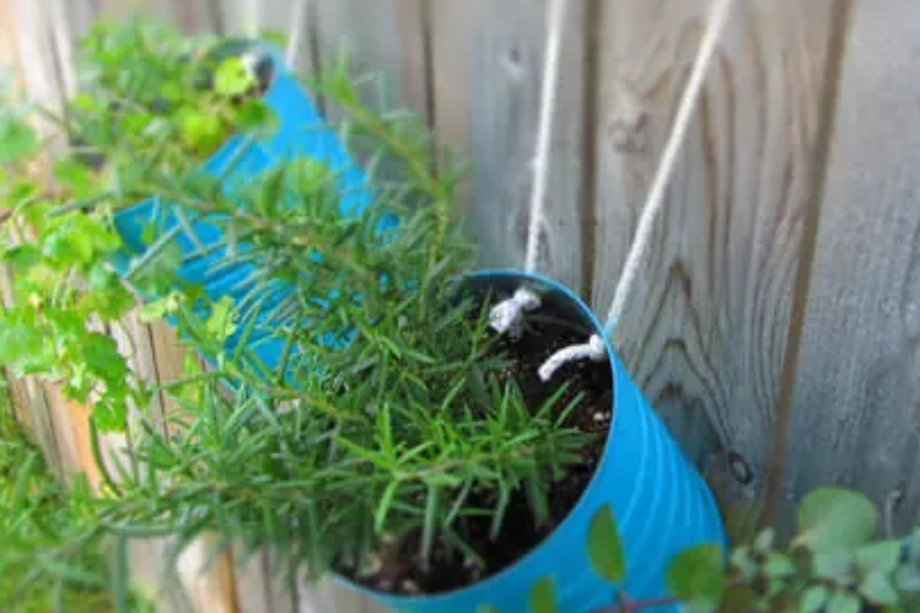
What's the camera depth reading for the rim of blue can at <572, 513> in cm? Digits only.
34.0
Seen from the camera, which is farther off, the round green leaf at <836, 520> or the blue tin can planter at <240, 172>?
blue tin can planter
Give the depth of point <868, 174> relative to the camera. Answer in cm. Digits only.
38.3
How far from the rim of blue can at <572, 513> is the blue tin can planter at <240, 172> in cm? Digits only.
18.5
